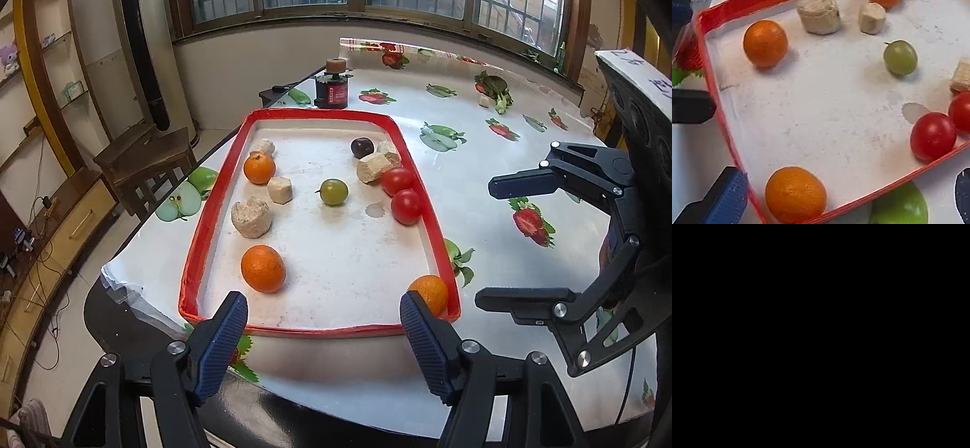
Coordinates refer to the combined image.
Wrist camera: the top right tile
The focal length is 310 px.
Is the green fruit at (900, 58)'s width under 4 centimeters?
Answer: Yep
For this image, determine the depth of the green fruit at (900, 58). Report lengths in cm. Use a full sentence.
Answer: The z-distance from the camera to the green fruit at (900, 58) is 23.9 centimeters.
